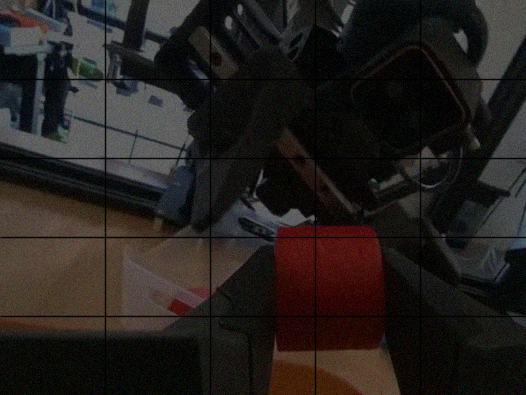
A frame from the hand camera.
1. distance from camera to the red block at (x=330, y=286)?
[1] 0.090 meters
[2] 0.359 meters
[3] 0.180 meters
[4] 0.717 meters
[1] 0.090 meters
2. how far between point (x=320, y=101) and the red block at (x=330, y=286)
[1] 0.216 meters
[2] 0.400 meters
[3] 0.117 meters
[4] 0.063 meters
[3] 0.117 meters
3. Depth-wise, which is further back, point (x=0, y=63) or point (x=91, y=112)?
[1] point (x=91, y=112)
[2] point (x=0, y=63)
[1] point (x=91, y=112)
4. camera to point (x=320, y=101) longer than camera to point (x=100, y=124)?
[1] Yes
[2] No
[2] No
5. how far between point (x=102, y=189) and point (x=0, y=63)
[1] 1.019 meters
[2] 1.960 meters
[2] 1.960 meters
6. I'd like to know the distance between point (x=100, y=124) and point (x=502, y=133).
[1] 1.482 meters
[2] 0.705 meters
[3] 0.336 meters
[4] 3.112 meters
[4] 3.112 meters
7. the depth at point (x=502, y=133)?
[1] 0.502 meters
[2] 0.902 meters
[1] 0.502 meters
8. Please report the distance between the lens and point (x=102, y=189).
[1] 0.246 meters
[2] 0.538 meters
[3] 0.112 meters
[2] 0.538 meters
